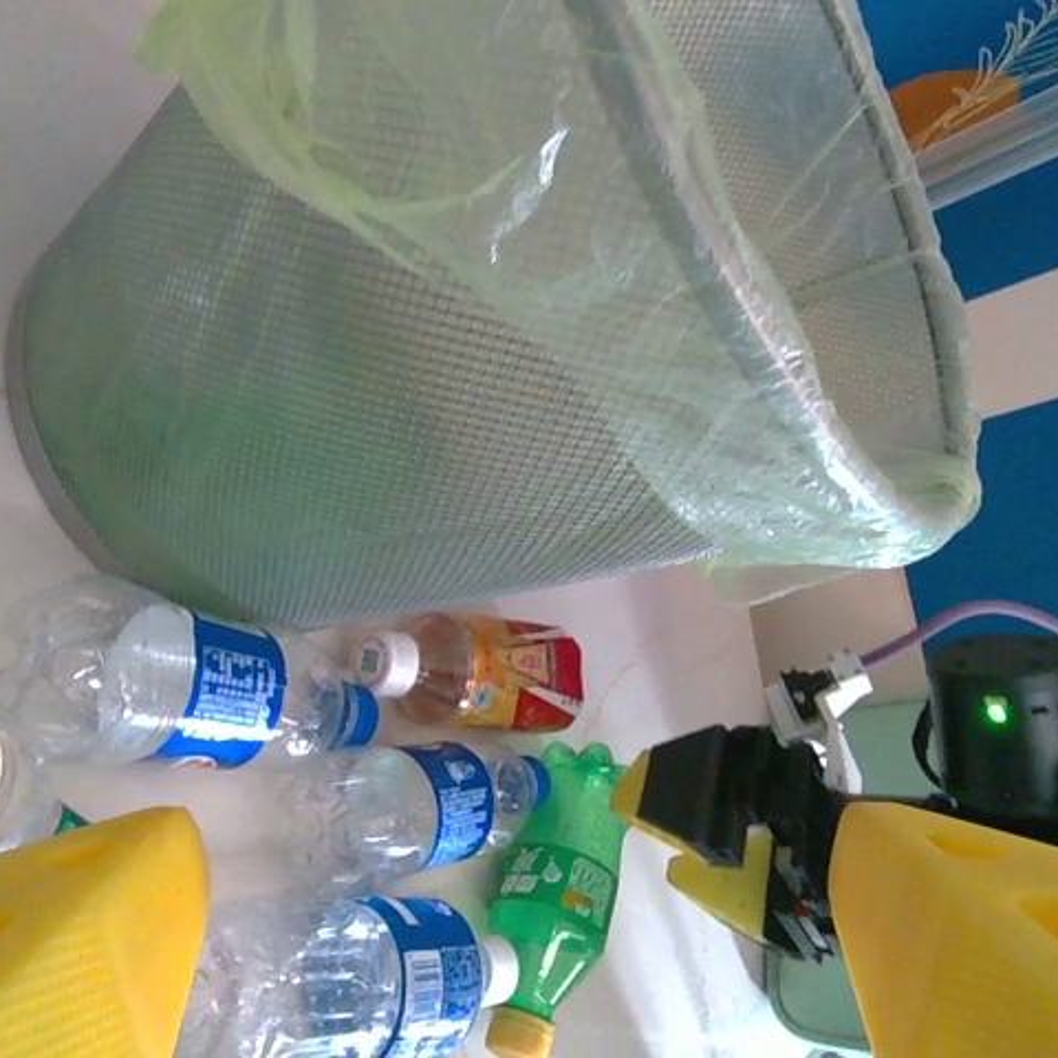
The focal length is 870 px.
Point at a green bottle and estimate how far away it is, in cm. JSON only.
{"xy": [554, 904], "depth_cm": 42.2}
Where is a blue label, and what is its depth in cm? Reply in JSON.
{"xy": [225, 726], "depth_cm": 30.6}
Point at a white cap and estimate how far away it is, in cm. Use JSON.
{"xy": [386, 660], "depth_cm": 39.7}
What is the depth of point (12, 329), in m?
0.334
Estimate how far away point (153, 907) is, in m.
0.082
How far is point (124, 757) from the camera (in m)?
0.284
